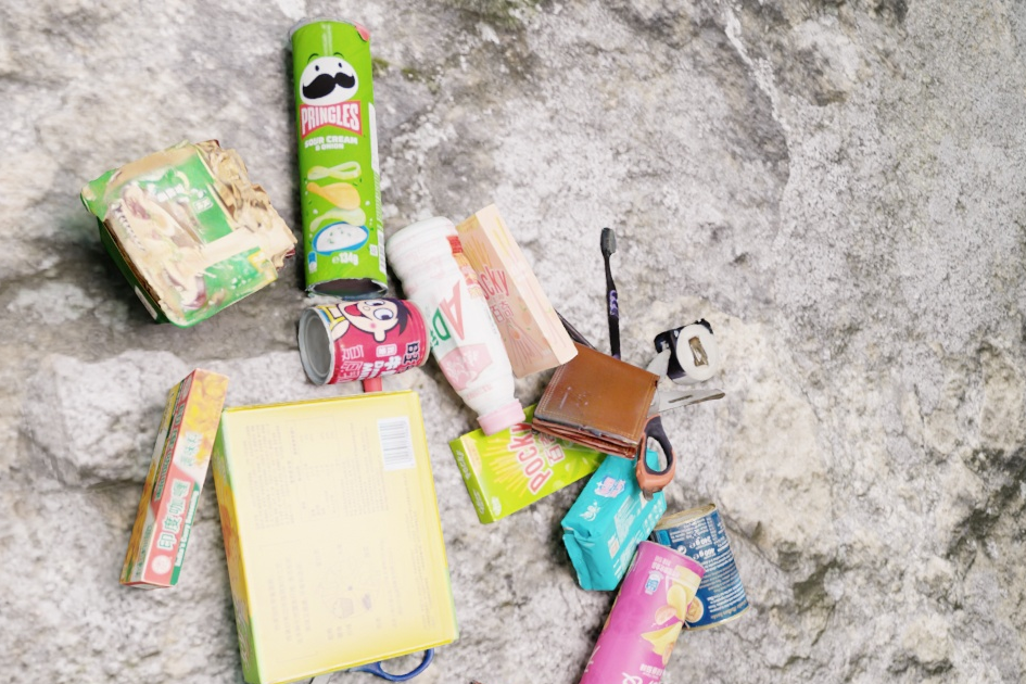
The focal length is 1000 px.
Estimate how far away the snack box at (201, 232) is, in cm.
75.3
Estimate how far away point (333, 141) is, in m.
0.824
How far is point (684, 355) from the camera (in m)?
1.072
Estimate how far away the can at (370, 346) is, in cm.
84.7
